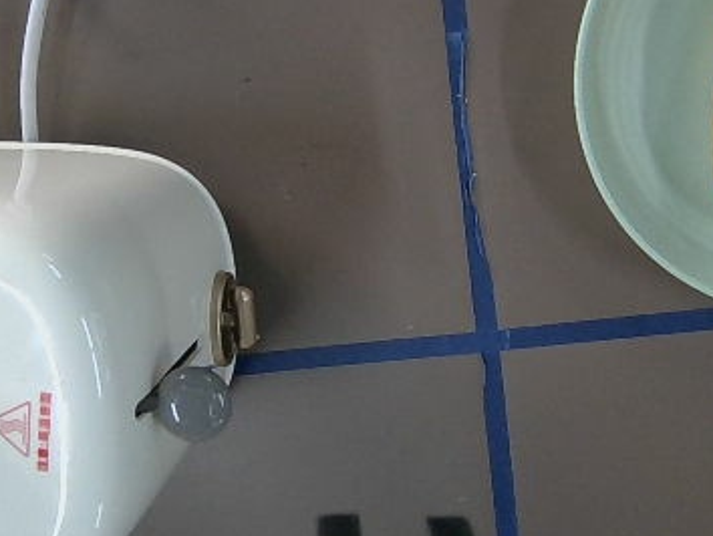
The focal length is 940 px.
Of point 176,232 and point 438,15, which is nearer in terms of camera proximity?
point 176,232

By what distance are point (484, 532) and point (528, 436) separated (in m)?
0.052

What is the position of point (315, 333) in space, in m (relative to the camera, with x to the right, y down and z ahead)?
(-0.019, 0.030, 0.429)

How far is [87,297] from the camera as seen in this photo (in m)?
0.277

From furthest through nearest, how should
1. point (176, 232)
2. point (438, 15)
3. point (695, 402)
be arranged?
point (695, 402) → point (438, 15) → point (176, 232)

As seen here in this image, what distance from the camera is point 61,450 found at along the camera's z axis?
27.3cm

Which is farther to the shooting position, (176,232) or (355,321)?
(355,321)

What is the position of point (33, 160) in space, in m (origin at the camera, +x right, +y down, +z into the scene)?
(-0.133, -0.044, 0.378)

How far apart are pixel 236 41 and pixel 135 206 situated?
0.106 m

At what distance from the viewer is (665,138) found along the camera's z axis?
0.392 meters

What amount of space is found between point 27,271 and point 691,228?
0.877 ft

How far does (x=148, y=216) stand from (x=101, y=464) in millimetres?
98

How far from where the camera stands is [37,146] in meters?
0.409

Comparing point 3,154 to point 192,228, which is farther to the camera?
point 3,154

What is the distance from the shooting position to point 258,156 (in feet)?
1.356

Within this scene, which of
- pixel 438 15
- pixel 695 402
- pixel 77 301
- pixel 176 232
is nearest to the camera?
pixel 77 301

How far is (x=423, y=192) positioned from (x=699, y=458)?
0.172 m

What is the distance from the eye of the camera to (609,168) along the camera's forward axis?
38.4 centimetres

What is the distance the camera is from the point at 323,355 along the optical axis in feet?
1.415

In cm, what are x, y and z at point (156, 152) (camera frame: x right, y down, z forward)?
(-9.0, -5.2, 41.7)

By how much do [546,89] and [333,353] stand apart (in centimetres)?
15.0

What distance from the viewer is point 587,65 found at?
375 mm

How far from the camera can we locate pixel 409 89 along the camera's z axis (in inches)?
15.84
